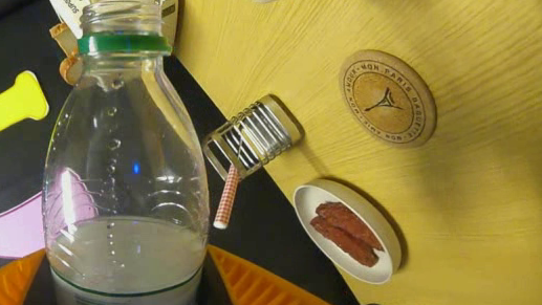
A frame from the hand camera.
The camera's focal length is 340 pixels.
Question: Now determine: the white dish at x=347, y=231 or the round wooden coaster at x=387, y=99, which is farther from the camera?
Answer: The white dish

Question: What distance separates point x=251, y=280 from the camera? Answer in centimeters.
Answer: About 12.0 cm

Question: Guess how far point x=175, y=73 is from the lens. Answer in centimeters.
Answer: About 69.0 cm

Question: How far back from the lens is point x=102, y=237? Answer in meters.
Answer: About 0.095 m

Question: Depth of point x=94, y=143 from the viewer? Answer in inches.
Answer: About 3.6 in

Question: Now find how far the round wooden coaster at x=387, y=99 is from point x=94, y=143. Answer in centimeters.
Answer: About 24.2 cm

